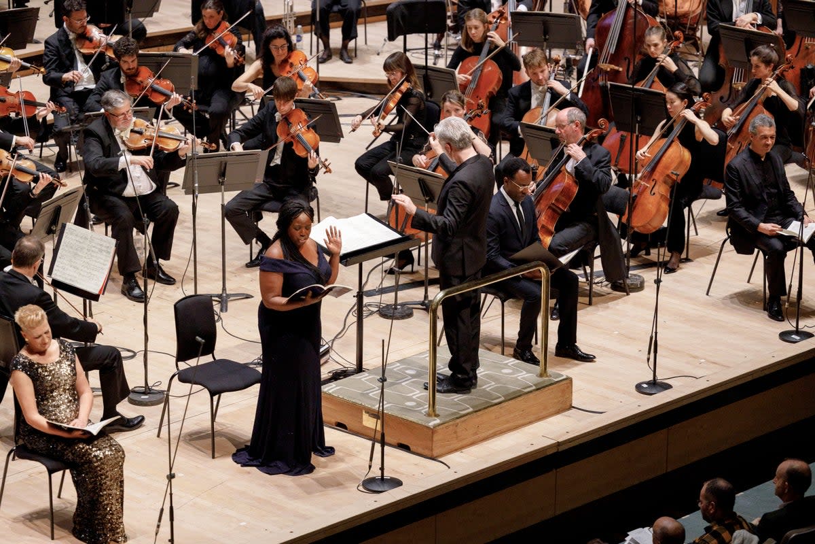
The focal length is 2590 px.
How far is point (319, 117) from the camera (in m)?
15.844
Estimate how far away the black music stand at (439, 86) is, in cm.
1737.5
